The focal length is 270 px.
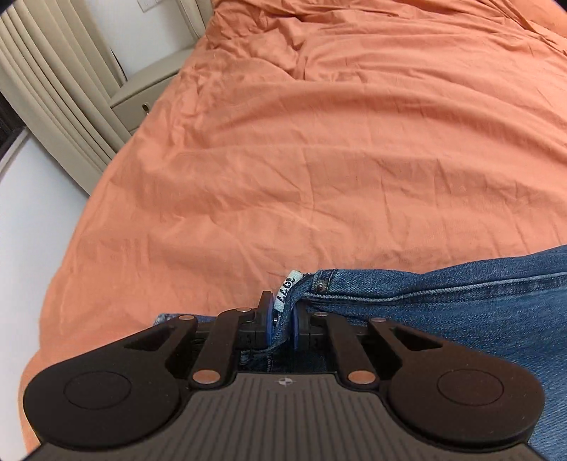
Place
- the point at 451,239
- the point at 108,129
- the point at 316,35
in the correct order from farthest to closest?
1. the point at 108,129
2. the point at 316,35
3. the point at 451,239

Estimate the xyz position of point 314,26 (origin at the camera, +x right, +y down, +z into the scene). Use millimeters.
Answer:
(63, -452, 435)

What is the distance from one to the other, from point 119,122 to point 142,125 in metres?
0.77

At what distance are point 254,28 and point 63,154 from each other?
79.6 cm

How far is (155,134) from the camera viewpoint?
0.34 metres

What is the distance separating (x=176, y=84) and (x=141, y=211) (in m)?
0.41

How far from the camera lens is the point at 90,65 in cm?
72.9

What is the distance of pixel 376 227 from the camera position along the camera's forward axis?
0.18 meters

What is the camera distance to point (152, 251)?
20.5 centimetres

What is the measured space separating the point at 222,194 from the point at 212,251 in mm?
52

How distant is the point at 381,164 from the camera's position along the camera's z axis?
0.637 feet

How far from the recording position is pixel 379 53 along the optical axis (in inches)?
12.20

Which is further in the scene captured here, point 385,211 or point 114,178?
point 114,178

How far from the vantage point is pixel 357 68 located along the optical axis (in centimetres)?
30.4

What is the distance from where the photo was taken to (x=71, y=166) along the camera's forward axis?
742 millimetres

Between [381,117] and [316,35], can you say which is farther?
[316,35]

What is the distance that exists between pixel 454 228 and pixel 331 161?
110 millimetres

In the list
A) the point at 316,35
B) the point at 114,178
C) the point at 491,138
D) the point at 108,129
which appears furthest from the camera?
the point at 108,129

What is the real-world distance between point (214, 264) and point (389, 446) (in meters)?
0.17

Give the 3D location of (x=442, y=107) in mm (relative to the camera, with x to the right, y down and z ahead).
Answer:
(156, -127, 206)

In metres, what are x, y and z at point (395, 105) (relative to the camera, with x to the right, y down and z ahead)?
(0.110, -0.129, 0.223)

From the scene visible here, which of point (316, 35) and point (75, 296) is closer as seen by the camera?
point (75, 296)

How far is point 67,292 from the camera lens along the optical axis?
0.678 ft
